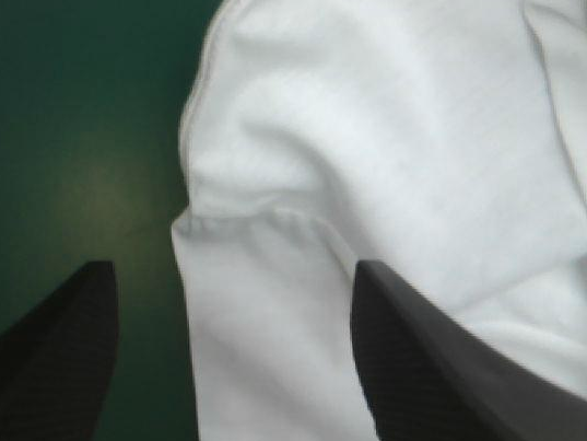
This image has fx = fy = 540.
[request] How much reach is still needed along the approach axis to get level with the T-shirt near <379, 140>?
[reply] Around 50 mm
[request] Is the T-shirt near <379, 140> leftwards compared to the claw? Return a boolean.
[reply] False
